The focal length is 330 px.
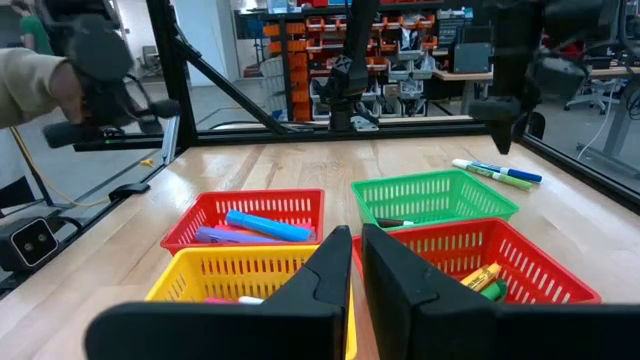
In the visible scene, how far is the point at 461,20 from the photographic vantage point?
7.110 feet

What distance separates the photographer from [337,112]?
725 mm

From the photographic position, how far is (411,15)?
2095 mm

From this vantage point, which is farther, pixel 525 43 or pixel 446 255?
pixel 525 43

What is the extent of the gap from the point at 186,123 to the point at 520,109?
0.658m

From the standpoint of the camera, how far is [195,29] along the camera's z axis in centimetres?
388.5

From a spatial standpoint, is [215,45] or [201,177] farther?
[215,45]

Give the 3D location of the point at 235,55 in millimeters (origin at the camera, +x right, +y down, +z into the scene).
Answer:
(-1059, -1552, 4016)

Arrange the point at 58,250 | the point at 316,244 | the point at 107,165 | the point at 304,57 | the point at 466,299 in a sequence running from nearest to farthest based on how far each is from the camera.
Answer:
the point at 466,299, the point at 316,244, the point at 58,250, the point at 304,57, the point at 107,165

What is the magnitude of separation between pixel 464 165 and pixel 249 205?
1.211ft

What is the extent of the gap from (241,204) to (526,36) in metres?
0.422

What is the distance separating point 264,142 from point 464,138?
44.8cm

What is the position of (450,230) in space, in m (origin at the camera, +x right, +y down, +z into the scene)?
(0.124, 0.047, 0.316)

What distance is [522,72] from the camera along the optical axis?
1.427 ft

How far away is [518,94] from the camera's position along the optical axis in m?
0.445

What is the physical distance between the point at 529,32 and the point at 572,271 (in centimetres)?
29.5

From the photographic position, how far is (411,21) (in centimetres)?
209.6

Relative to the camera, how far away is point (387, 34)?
215.2cm

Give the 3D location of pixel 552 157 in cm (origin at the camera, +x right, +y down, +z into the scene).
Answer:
(40.1, -4.2, 56.5)

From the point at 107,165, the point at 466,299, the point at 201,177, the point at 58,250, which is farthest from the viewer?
the point at 107,165

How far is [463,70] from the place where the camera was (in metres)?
2.114

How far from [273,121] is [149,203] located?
341 mm

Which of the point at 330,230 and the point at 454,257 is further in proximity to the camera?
the point at 330,230
